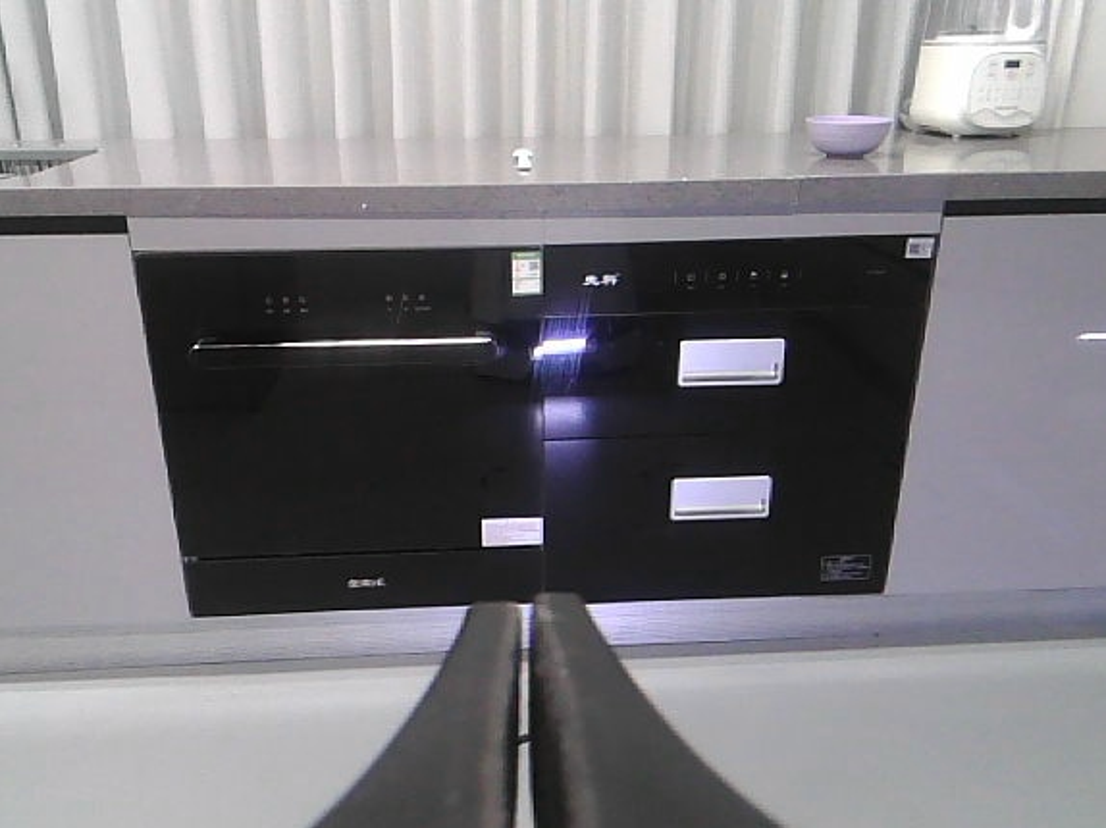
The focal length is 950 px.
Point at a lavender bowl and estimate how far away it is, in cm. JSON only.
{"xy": [841, 135], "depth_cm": 149.4}
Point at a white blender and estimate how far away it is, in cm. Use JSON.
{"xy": [977, 85], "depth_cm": 172.0}
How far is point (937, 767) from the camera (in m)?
1.41
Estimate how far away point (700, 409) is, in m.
1.50
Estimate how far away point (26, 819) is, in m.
1.33
